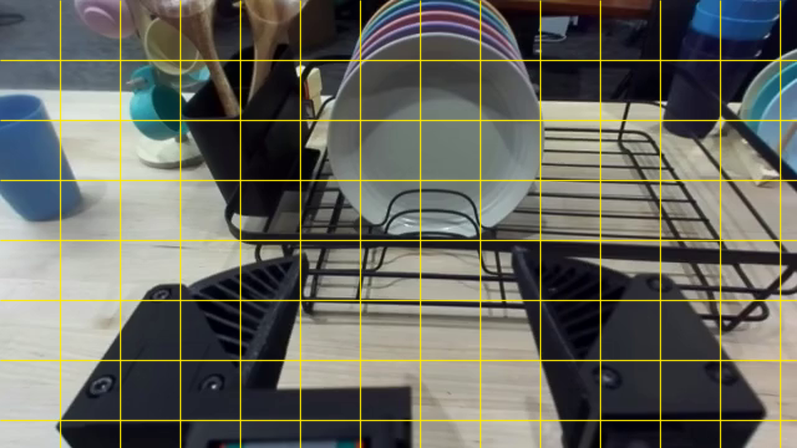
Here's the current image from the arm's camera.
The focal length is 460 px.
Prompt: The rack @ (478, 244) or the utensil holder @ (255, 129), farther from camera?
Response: The utensil holder is farther.

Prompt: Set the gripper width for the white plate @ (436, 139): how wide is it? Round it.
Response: The white plate @ (436, 139): about 17 centimetres.

